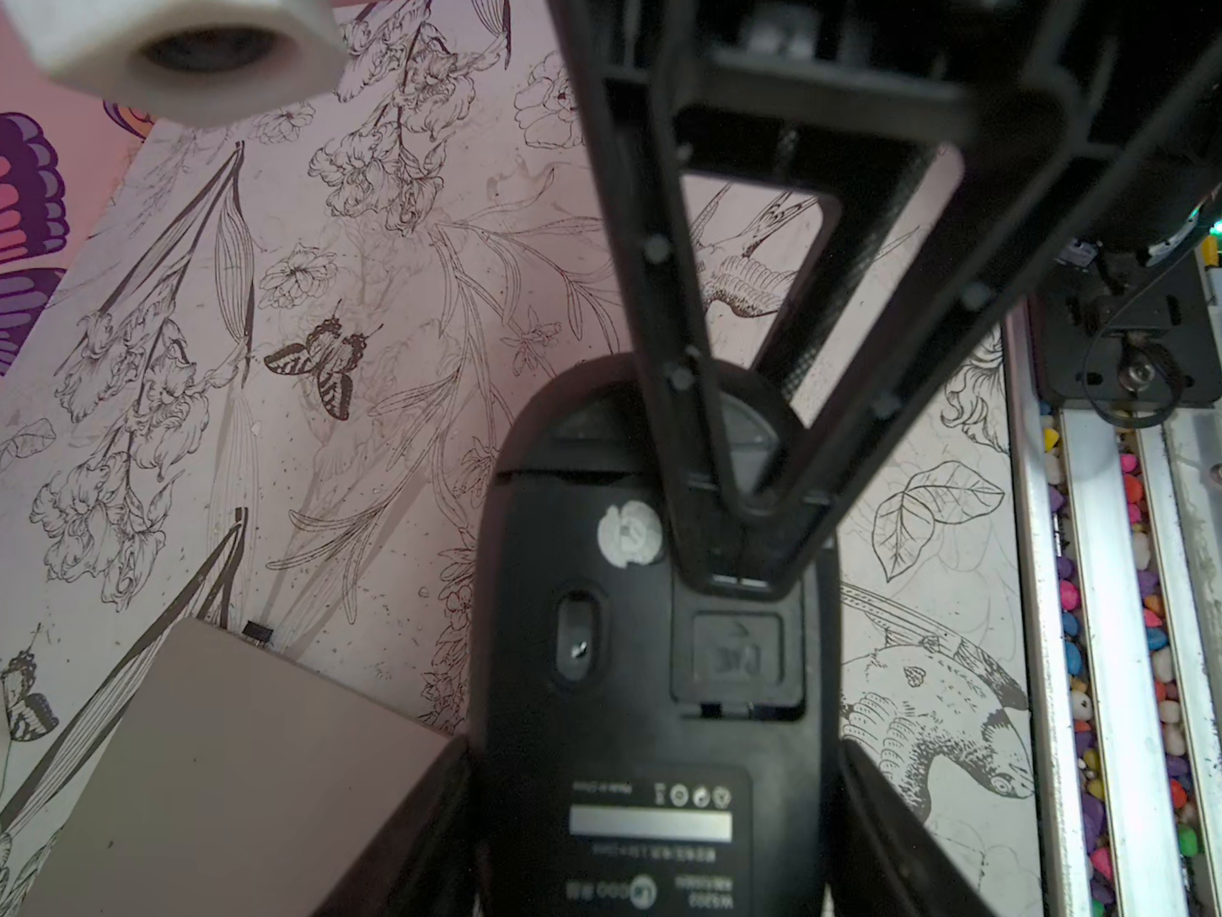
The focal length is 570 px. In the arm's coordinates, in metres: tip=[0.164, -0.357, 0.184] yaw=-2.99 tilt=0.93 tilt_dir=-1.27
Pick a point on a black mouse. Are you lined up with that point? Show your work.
Black mouse: at (651, 697)
Spot straight below the gripper: (657, 769)
Offset right in the image ≈ 0.003 m
Offset up in the image ≈ 0.010 m
Image right, in the arm's axes = (cos(yaw), sin(yaw)) = (cos(-2.99), sin(-2.99)) = (-0.989, -0.151)
Image up, in the arm's axes = (-sin(yaw), cos(yaw)) = (0.151, -0.989)
Move = offset right * image right + offset up * image up = 0.003 * (-0.989, -0.151) + 0.010 * (0.151, -0.989) = (-0.001, -0.010) m
New position = tip + move = (0.164, -0.357) + (-0.001, -0.010) = (0.163, -0.367) m
Length of the move = sqrt((-0.001)^2 + (-0.010)^2) = 0.010 m
Lined up (within 0.02 m)? 0.010 < 0.02, so yes
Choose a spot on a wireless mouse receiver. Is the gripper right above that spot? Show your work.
Wireless mouse receiver: at (254, 633)
Spot straight below the gripper: (657, 769)
Offset right in the image ≈ -0.258 m
Offset up in the image ≈ 0.056 m
Image right, in the arm's axes = (cos(yaw), sin(yaw)) = (cos(-2.99), sin(-2.99)) = (-0.989, -0.151)
Image up, in the arm's axes = (-sin(yaw), cos(yaw)) = (0.151, -0.989)
Move = offset right * image right + offset up * image up = -0.258 * (-0.989, -0.151) + 0.056 * (0.151, -0.989) = (0.264, -0.016) m
New position = tip + move = (0.164, -0.357) + (0.264, -0.016) = (0.428, -0.373) m
Length of the move = sqrt(0.264^2 + (-0.016)^2) = 0.264 m
Lined up (within 0.02 m)? 0.264 >= 0.02, so no
